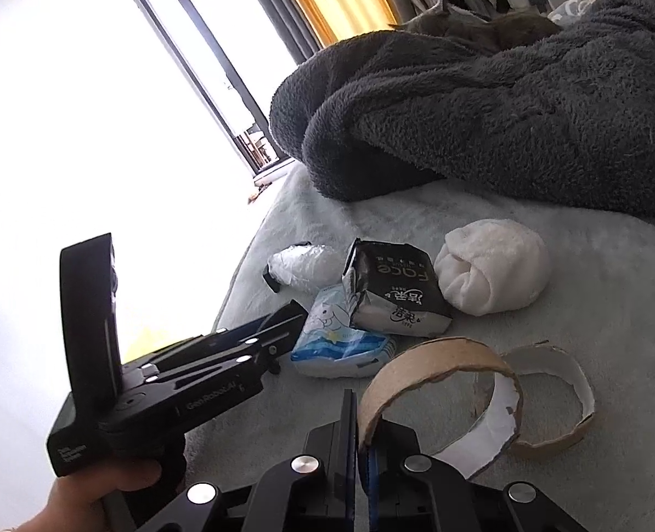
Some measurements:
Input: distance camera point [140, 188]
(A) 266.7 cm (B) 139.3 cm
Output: B
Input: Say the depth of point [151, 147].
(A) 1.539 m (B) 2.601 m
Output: A
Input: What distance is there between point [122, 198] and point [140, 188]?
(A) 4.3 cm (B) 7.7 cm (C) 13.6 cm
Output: C
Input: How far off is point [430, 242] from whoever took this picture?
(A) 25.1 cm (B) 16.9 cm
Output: A
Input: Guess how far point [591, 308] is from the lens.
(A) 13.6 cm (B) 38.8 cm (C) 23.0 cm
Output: A
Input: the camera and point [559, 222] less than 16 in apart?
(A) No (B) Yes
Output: B
